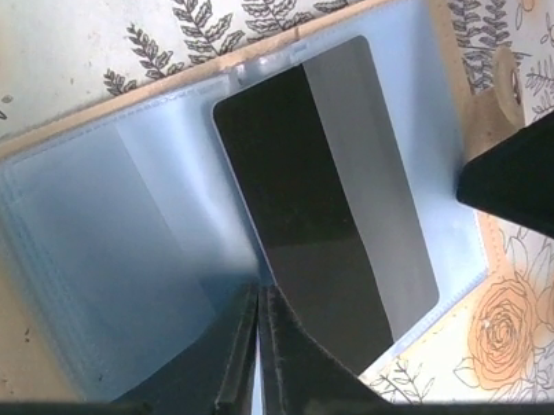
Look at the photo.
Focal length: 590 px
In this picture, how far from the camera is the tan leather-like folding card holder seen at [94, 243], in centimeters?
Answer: I'd estimate 12.8 cm.
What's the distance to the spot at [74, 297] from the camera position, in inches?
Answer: I'd say 5.0 in.
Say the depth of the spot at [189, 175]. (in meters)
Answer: About 0.140 m.
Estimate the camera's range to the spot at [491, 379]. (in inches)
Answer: Maybe 8.5 in.
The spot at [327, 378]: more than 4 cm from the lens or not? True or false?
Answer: true
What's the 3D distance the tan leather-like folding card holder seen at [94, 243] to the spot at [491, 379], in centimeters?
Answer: Looks like 15.7 cm.
